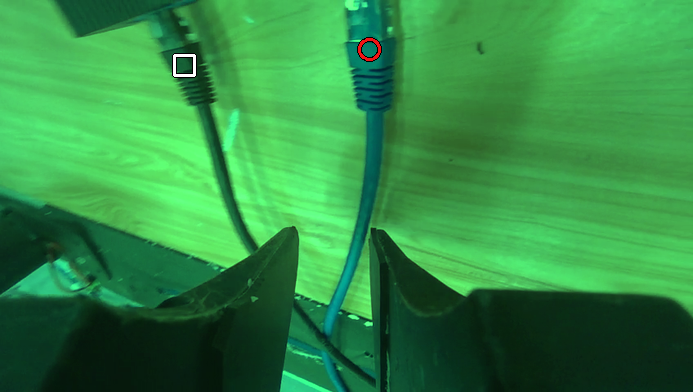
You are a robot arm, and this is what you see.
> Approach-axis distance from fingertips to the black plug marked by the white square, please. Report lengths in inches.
1.4 inches
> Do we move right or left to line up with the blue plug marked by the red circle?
right
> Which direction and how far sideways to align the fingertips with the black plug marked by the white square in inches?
2.1 inches to the left
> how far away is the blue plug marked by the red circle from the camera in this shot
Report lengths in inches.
4.0 inches
